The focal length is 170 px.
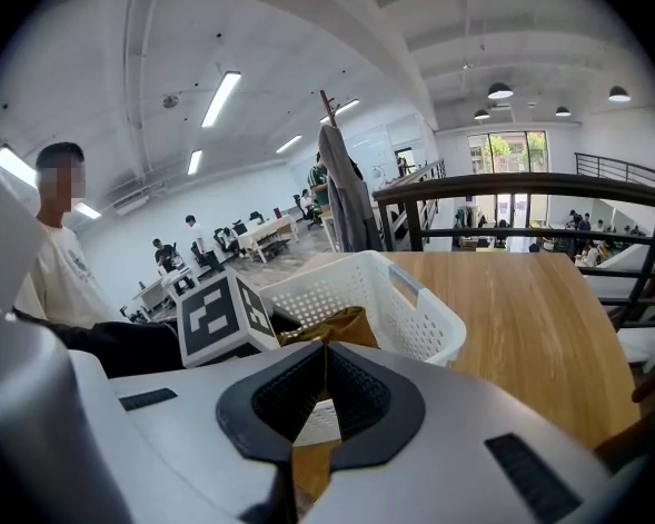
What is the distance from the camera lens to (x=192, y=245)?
12.968ft

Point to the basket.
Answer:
[414, 305]

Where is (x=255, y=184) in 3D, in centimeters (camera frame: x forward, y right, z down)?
(504.1, -241.5, -259.3)

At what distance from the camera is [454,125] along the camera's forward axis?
165.46 inches

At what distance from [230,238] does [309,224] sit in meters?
2.418

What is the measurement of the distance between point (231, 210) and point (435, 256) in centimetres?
554.9

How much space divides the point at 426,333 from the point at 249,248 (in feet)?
13.130

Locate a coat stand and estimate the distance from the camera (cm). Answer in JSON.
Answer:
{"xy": [341, 194], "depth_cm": 94.7}

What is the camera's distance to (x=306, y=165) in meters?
5.814

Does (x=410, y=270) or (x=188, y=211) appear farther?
(x=188, y=211)

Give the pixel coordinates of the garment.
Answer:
(341, 329)

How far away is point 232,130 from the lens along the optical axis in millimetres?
3331

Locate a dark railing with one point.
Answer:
[525, 184]

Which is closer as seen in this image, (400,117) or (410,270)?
(410,270)

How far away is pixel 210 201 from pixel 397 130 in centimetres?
587.9

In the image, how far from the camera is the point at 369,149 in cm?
424.4

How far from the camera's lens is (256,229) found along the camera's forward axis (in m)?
3.354

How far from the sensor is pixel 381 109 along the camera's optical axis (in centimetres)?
351.6

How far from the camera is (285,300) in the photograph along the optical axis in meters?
0.352

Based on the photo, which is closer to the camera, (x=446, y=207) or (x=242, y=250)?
(x=446, y=207)

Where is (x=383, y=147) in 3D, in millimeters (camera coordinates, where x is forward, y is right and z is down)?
(4054, 1571, -3233)
